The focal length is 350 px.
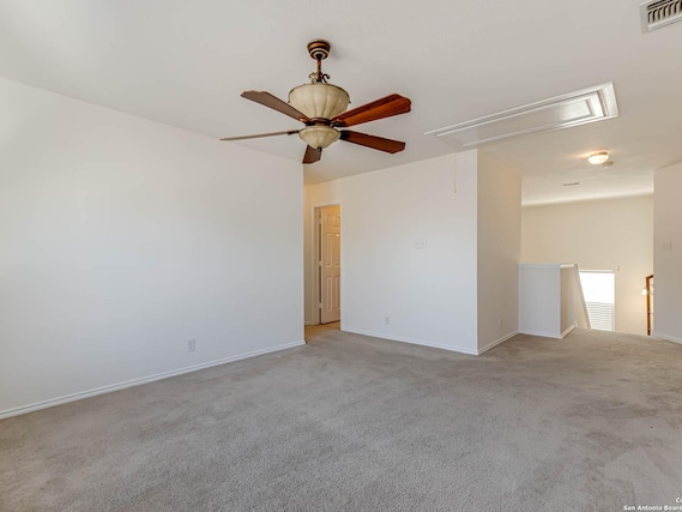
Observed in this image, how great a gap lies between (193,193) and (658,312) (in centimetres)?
670

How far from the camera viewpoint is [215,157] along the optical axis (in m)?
3.96

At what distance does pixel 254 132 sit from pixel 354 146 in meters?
1.16

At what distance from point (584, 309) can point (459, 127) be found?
5.15 metres

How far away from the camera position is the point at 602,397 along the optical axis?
2966mm

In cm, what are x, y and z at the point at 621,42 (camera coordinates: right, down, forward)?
(177, -135, 217)

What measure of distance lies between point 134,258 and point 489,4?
3450 mm

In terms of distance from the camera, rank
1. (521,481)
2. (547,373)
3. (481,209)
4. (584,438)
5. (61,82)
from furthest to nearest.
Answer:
(481,209), (547,373), (61,82), (584,438), (521,481)

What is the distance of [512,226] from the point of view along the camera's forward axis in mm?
5326

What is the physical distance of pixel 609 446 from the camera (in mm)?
2188

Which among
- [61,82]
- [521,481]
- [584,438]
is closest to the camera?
[521,481]

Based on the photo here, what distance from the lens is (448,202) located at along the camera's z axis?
4.56 m

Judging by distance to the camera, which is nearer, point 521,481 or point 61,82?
point 521,481

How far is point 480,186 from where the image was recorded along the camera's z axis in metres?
4.36

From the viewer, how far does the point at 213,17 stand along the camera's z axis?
1989mm

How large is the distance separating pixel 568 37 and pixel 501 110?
1.03 metres

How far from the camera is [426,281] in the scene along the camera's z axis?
4.80 m

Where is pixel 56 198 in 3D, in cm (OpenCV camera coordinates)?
(-238, -48, 291)

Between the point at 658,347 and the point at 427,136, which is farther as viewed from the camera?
the point at 658,347

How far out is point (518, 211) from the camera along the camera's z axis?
18.2ft

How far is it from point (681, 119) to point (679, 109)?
1.04ft

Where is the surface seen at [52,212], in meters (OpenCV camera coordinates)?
(-2.40, -0.36, 2.89)
